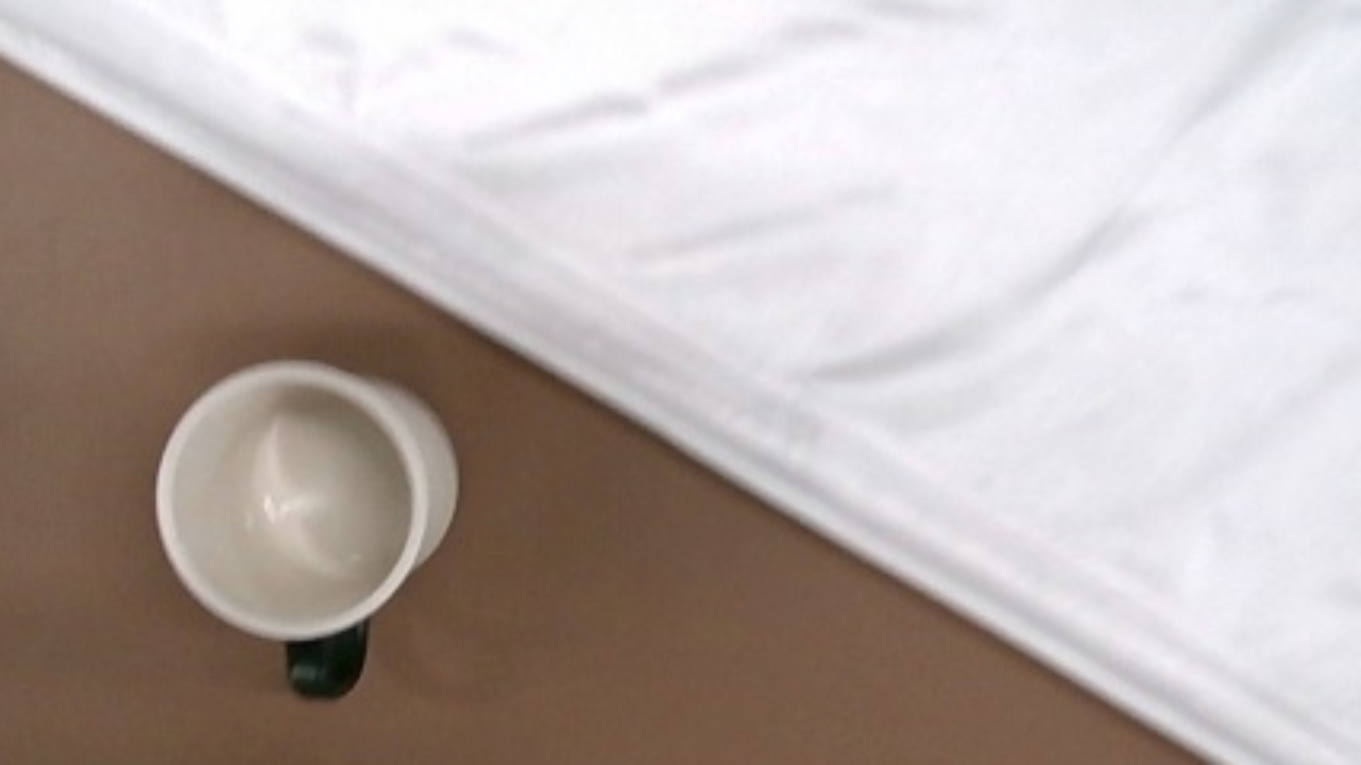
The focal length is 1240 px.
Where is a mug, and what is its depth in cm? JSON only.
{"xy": [304, 498], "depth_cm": 50.8}
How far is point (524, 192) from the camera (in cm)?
49.8
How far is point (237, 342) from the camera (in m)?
0.504
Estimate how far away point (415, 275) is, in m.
0.500
